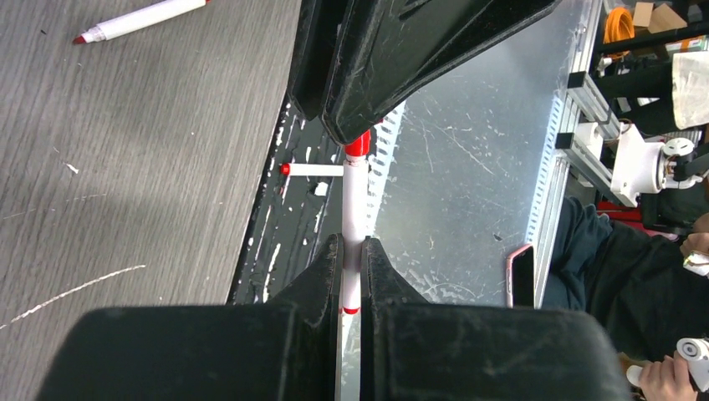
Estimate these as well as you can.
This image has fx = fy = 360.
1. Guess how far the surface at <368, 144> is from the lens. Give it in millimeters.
The depth is 118 mm.
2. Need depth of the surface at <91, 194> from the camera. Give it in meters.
The surface at <91, 194> sits about 0.215 m away.
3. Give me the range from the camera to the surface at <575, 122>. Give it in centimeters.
It's 67.7 cm away.
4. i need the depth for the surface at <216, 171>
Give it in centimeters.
26.2 cm or so.
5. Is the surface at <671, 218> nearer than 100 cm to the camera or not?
nope
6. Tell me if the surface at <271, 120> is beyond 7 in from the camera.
yep
